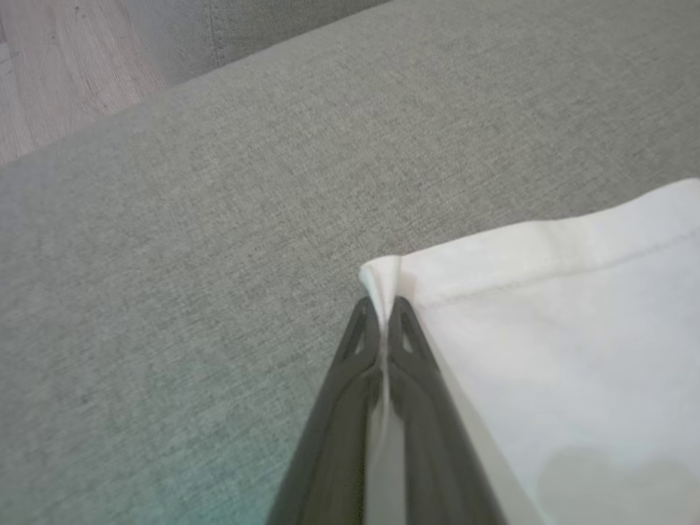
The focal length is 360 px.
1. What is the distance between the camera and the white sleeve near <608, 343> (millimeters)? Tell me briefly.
The estimated depth of the white sleeve near <608, 343> from the camera is 97 mm.
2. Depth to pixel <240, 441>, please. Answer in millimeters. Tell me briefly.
Pixel <240, 441> lies at roughly 98 mm from the camera.
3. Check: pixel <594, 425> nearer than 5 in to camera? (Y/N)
Y
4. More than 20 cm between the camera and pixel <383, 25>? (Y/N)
N
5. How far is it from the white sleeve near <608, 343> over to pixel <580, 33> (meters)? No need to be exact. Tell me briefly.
From the white sleeve near <608, 343> to pixel <580, 33> it is 0.14 m.
